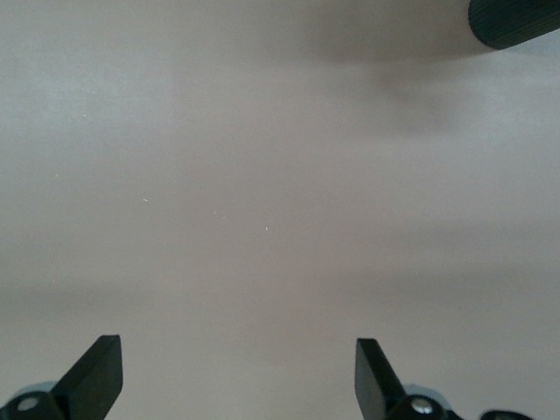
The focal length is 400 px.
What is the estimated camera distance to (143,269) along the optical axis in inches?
23.00

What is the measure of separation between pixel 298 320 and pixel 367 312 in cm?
10.4

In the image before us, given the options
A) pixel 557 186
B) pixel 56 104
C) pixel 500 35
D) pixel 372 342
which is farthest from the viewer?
pixel 557 186

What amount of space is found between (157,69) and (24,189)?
0.848 feet

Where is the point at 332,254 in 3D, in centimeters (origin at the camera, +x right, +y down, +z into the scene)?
(7.6, 6.4, 58.6)

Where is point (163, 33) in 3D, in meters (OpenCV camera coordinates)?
(-0.156, -0.237, 0.525)

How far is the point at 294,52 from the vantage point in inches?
20.99

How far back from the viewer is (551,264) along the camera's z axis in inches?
23.51

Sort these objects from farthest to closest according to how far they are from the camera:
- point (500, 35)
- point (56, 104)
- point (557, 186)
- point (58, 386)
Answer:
point (557, 186) → point (56, 104) → point (500, 35) → point (58, 386)

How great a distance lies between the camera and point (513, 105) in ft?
1.816

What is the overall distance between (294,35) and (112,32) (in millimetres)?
244

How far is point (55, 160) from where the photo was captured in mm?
552

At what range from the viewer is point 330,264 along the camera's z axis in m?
0.589

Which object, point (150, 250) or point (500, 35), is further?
point (150, 250)

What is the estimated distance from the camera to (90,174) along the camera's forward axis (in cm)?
55.7

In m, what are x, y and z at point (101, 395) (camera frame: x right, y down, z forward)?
(-0.060, 0.062, 0.132)

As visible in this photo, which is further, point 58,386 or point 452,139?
point 452,139

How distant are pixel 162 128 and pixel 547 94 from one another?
0.533 meters

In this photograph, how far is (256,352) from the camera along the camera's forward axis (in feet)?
2.008

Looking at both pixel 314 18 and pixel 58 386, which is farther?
pixel 314 18

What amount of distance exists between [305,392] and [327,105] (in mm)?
436

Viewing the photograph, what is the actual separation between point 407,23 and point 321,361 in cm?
50.1

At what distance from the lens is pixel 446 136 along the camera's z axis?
1.833ft
